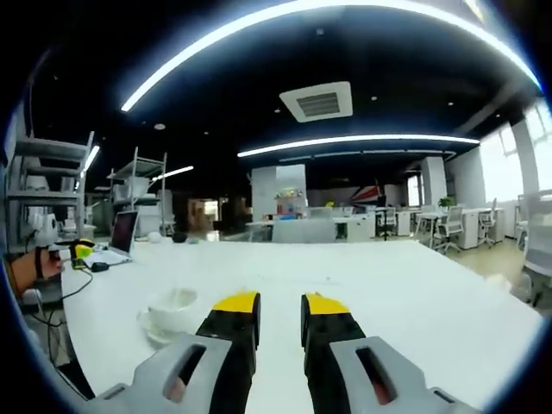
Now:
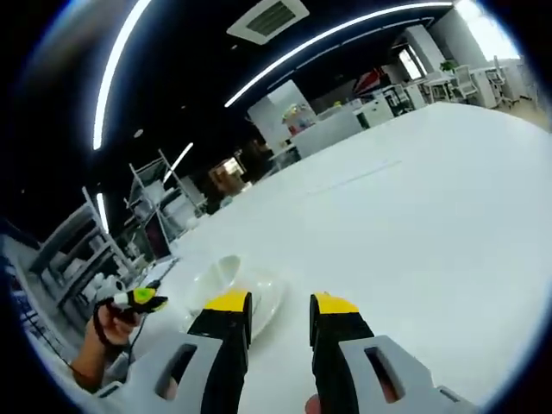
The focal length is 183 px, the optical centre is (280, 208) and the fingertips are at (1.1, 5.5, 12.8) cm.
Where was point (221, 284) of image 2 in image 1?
[172, 305]
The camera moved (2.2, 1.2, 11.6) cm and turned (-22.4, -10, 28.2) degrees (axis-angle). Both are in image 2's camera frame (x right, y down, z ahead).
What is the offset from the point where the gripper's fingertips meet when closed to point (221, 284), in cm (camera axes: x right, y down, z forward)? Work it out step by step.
Match in image 1: (172, 305)
Lens distortion: too large to triangulate
Depth by eye ≈ 23.4 cm
Right of the camera ≈ -8.4 cm
Down from the camera ≈ 10.8 cm
From the fingertips = (right, down, depth) − fingertips = (-8.4, 10.8, 23.4) − (1.1, 5.5, 12.8) = (-9.5, 5.3, 10.6) cm
Would the fingertips close on that exact spot? no
